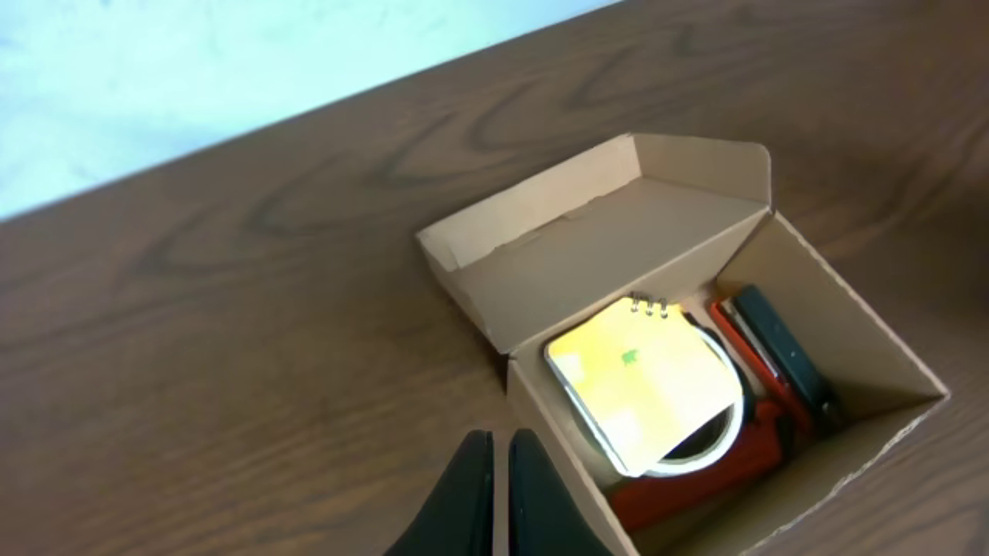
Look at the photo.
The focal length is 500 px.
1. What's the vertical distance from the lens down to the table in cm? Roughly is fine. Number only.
36
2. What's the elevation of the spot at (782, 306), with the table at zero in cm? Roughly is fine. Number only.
5
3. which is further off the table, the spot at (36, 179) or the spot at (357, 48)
spot at (357, 48)
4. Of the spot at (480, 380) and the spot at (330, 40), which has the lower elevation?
spot at (480, 380)
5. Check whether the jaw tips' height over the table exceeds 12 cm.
yes
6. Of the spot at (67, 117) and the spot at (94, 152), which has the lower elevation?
spot at (94, 152)
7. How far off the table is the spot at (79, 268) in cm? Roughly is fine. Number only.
0
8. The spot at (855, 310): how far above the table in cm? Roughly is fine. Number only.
10
